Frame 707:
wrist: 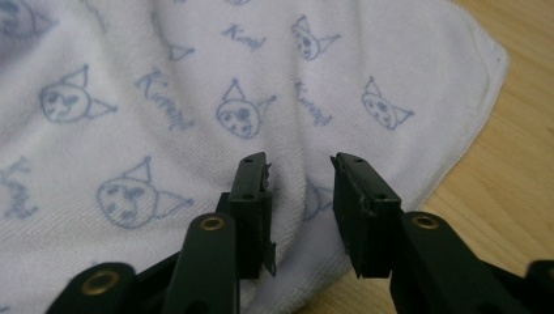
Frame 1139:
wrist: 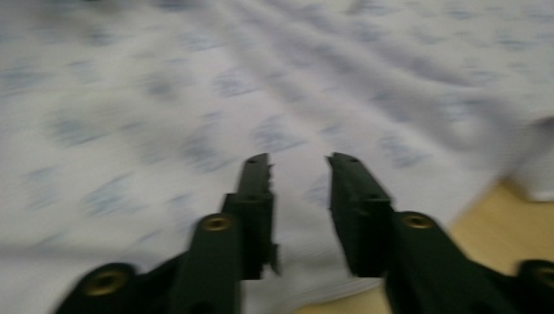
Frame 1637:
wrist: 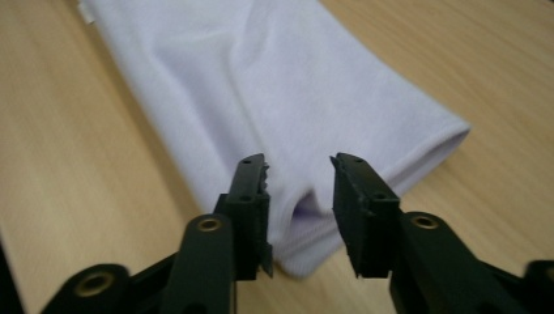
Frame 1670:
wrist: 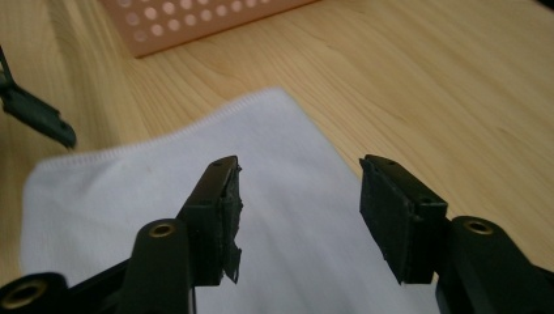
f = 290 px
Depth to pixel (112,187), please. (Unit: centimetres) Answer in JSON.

{"answer_cm": 19.3}

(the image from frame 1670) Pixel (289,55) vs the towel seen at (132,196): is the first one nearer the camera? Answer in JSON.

{"answer": false}

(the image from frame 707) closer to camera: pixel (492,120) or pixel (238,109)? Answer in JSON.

{"answer": "pixel (238,109)"}

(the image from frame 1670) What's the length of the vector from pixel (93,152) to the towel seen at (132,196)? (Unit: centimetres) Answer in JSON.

{"answer_cm": 5.1}

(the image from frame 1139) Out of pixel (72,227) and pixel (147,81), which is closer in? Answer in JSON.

{"answer": "pixel (72,227)"}

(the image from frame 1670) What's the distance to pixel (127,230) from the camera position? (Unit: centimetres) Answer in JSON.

{"answer_cm": 17.9}

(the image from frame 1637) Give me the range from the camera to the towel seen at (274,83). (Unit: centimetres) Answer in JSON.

{"answer_cm": 23.6}

